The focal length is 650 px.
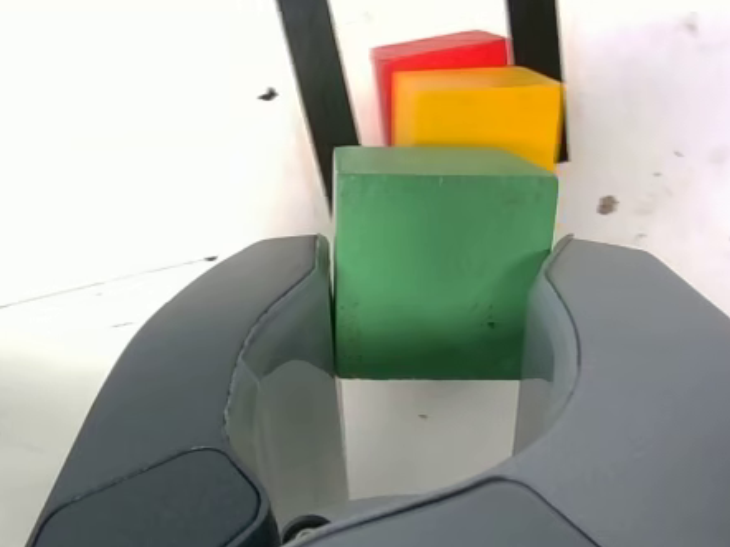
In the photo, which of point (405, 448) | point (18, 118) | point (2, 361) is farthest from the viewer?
point (405, 448)

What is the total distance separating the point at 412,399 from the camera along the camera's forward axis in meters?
0.30

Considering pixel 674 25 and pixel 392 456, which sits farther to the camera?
pixel 392 456

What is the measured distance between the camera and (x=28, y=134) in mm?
238

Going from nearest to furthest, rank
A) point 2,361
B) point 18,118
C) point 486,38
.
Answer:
point 486,38, point 18,118, point 2,361

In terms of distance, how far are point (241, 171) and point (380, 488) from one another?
0.571 feet

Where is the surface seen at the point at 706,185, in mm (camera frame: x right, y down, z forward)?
(139, -35, 271)

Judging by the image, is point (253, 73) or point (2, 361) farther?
point (2, 361)

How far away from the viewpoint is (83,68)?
231mm

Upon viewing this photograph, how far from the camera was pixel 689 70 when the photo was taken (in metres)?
0.25

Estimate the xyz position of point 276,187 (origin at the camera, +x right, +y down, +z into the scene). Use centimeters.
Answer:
(-3.5, -3.4, 25.5)

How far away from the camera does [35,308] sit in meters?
0.27

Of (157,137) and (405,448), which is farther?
(405,448)

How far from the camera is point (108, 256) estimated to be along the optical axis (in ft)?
0.85

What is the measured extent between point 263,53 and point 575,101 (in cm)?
11.9

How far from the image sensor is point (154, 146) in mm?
245

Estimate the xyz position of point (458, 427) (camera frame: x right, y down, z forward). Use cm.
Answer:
(4.5, 7.4, 31.0)

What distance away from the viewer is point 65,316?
270 mm

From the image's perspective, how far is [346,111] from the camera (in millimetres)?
246

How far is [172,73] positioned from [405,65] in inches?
3.51

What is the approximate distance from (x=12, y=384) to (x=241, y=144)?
0.15 m

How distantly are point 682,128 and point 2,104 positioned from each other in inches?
10.24
